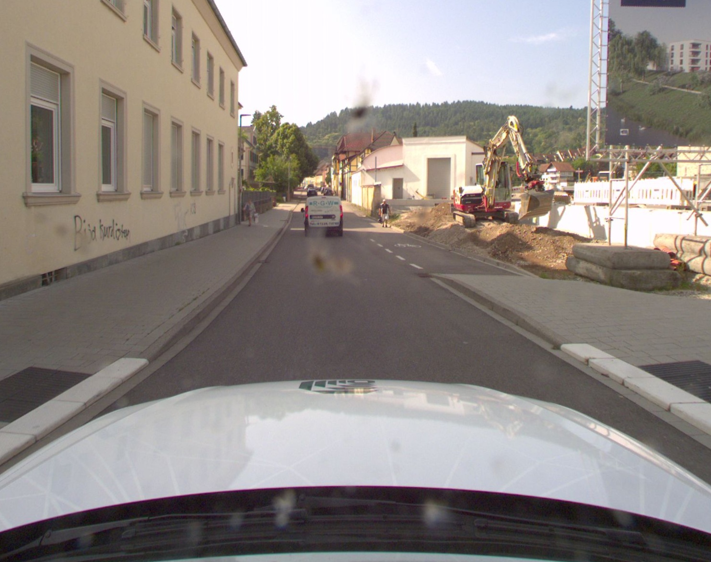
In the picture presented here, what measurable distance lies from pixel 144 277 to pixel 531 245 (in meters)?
11.4

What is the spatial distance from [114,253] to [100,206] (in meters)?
1.18

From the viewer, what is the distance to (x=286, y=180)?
215ft

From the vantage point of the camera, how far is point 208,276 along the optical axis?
9103 millimetres

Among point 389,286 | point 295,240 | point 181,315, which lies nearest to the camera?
point 181,315

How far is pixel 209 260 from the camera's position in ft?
37.2

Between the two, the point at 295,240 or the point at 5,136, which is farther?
the point at 295,240

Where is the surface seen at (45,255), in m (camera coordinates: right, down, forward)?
(-5.15, -0.42, 7.44)

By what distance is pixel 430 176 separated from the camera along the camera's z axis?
44.7m

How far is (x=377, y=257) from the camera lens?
1350 centimetres

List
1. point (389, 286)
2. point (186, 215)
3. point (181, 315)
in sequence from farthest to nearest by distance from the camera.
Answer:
point (186, 215) > point (389, 286) > point (181, 315)

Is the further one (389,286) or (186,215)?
(186,215)

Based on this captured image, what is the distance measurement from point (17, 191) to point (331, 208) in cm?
1447

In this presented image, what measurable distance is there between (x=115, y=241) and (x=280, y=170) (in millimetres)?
57959

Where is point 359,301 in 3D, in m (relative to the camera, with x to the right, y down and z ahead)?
(0.04, 0.28, 7.43)

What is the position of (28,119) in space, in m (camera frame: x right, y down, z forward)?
(-5.08, -2.43, 6.61)

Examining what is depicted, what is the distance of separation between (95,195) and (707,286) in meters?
11.1

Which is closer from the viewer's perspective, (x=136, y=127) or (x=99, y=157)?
(x=99, y=157)

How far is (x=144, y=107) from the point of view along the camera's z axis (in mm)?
11223

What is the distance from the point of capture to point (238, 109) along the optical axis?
25.1m

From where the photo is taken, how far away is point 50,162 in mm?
7876

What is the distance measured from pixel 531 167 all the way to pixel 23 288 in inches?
552

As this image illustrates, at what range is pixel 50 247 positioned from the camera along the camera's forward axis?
7566 mm
